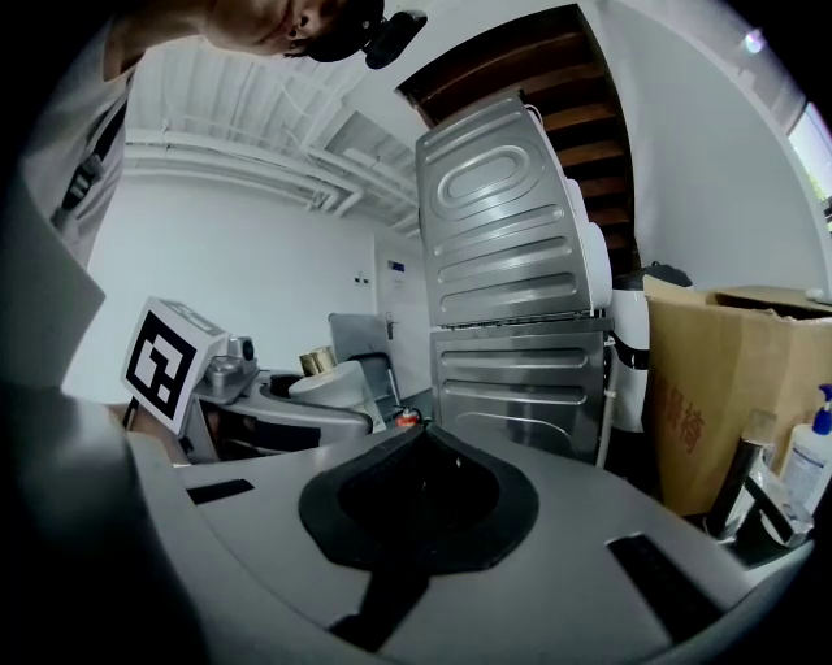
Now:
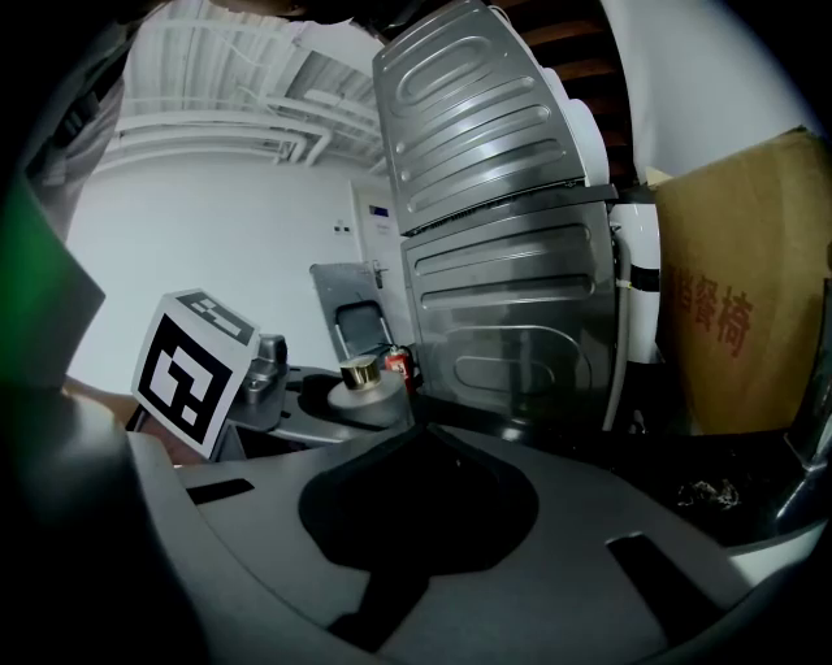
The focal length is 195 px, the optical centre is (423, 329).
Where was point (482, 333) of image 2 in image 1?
[492, 420]
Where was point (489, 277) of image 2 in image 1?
[504, 378]
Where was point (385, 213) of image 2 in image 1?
[401, 269]
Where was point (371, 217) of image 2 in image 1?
[388, 271]
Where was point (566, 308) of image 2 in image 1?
[562, 410]
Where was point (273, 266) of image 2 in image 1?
[294, 309]
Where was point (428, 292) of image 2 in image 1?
[450, 380]
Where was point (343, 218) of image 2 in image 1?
[364, 270]
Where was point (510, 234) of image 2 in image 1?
[524, 348]
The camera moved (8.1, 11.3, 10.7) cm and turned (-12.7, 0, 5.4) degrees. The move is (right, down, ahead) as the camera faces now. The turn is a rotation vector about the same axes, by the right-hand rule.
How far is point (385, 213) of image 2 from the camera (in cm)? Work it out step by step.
In image 1: (401, 269)
Lens distortion: too large to triangulate
Estimated depth ≈ 222.0 cm
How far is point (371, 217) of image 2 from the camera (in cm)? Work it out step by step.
In image 1: (388, 271)
Lens distortion: too large to triangulate
Estimated depth ≈ 206.5 cm
